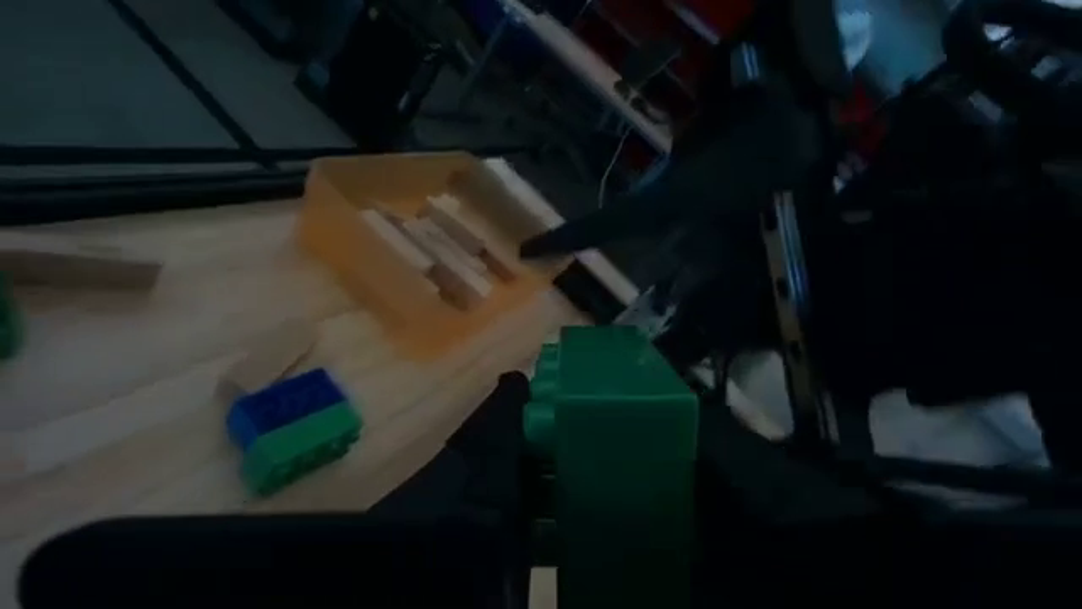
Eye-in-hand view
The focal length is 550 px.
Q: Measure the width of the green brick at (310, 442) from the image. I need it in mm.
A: about 30 millimeters
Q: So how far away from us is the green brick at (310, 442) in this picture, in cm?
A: about 30.8 centimeters
